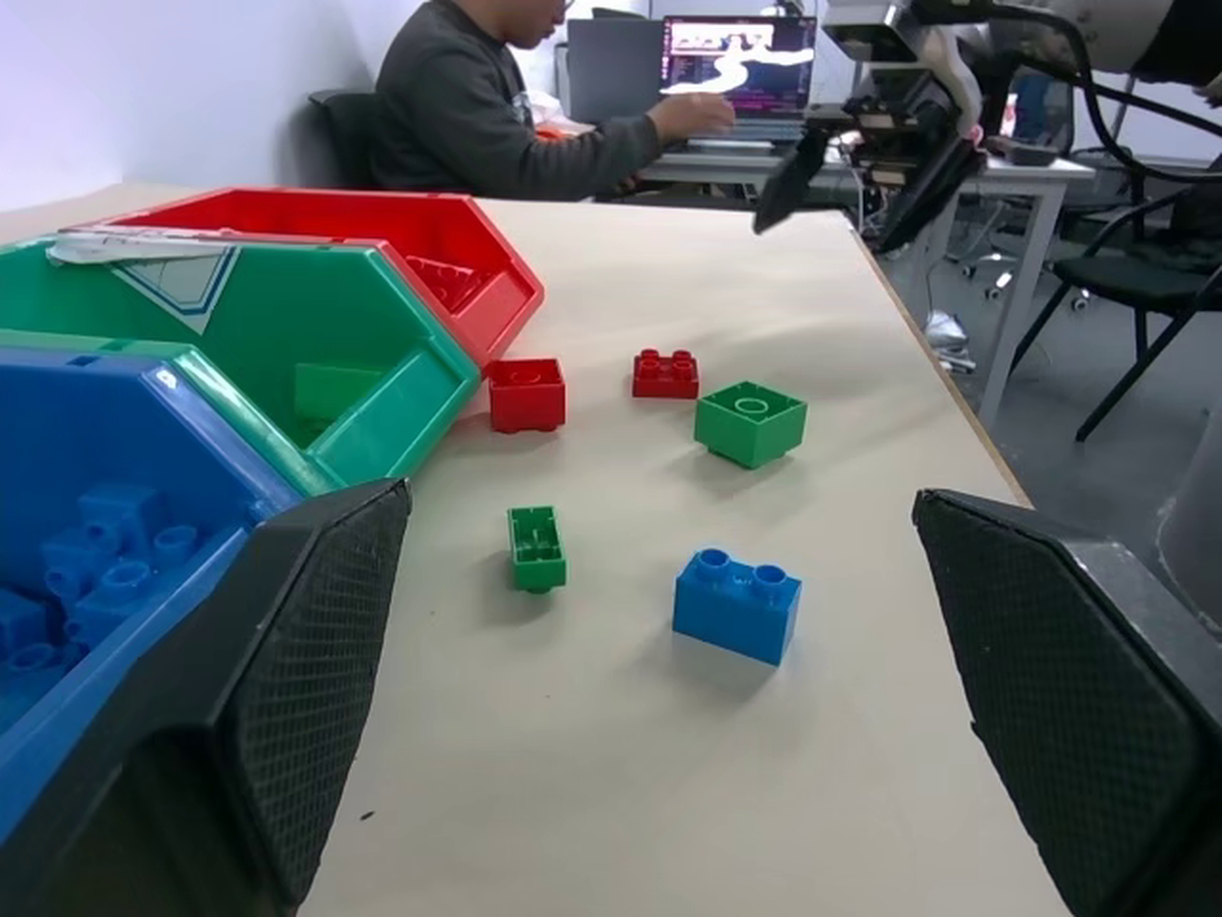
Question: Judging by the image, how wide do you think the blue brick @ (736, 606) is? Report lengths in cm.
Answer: 3.4 centimetres.

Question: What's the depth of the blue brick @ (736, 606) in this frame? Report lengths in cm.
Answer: 21.0 centimetres.

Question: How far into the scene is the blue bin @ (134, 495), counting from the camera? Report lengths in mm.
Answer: 182 millimetres.

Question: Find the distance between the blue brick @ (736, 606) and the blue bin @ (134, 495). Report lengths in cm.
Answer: 15.8 centimetres.

